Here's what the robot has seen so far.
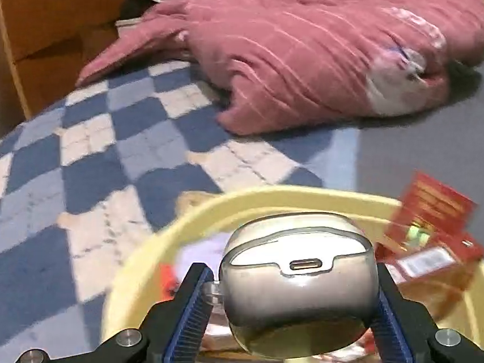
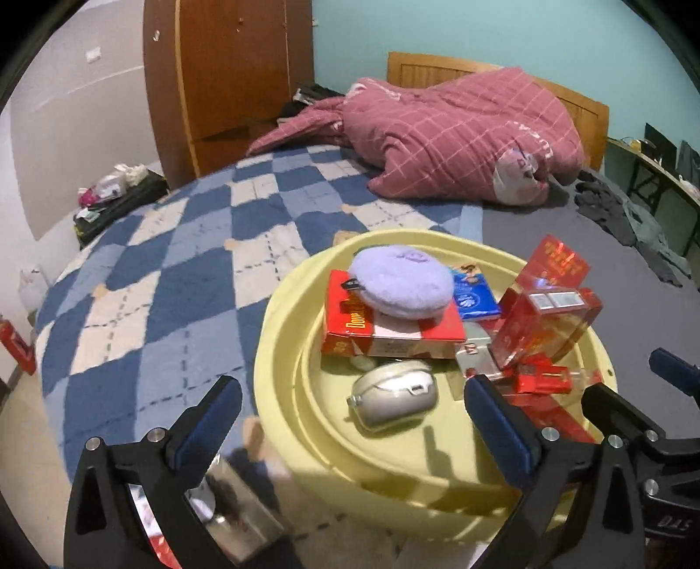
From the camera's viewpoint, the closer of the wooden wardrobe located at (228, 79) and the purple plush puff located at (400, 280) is the purple plush puff.
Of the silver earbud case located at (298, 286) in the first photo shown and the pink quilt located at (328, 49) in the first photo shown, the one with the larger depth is the pink quilt.
